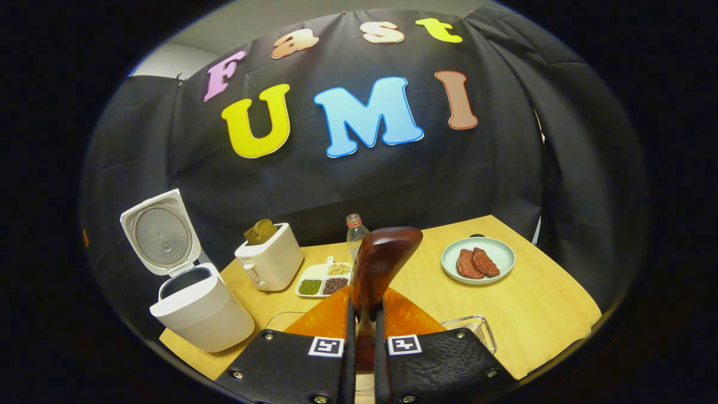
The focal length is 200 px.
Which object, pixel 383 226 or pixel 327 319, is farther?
pixel 383 226

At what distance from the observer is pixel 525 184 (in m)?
0.563

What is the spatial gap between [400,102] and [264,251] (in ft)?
2.314

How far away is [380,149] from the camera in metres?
0.642

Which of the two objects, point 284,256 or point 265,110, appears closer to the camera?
point 284,256

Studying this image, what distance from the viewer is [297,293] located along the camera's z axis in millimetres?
438

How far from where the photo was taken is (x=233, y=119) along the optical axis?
2.047 ft

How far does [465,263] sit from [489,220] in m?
0.312

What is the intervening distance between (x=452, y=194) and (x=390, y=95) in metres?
0.482

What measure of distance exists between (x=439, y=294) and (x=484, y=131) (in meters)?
0.686

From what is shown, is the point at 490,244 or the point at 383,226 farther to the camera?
the point at 383,226

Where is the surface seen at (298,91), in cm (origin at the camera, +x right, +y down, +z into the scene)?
(-23.6, -48.5, 59.7)

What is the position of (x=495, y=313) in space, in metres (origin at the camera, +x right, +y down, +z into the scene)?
(0.260, 0.241, 0.235)

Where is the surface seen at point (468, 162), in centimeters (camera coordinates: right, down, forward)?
(41.9, -17.6, 63.2)

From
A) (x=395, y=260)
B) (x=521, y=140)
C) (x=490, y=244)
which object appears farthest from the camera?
(x=521, y=140)

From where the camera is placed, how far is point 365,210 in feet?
2.302

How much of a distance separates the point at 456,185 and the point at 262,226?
69.4 centimetres

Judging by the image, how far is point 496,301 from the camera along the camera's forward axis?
0.261 meters

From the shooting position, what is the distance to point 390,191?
0.678 m

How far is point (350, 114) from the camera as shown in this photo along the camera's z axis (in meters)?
0.614

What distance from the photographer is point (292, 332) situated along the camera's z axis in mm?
70

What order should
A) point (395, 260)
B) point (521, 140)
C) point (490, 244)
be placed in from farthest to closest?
point (521, 140) → point (490, 244) → point (395, 260)

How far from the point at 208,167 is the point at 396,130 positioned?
845 millimetres
